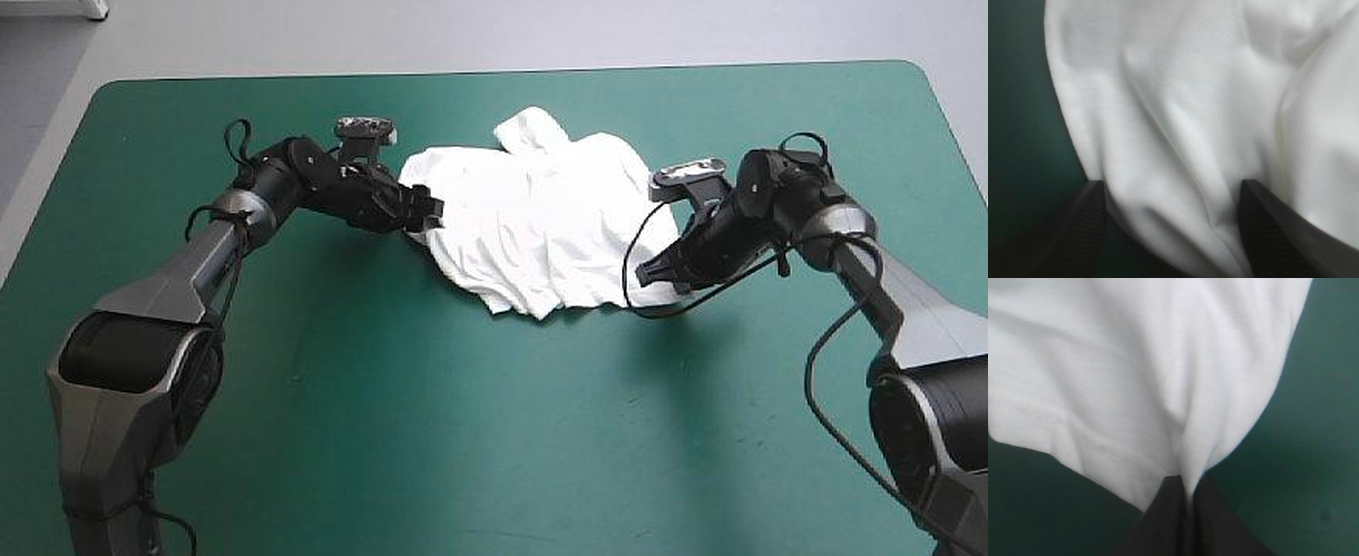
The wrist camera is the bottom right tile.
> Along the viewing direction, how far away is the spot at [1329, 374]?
It's roughly 13.9 cm from the lens.
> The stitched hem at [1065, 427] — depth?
I'd say 15.1 cm.
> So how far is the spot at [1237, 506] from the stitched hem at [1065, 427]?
It comes to 8.3 cm.
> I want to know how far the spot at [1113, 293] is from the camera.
Roughly 13.3 cm from the viewpoint.
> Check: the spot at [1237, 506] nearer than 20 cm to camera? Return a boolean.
True
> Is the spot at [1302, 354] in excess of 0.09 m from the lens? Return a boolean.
True
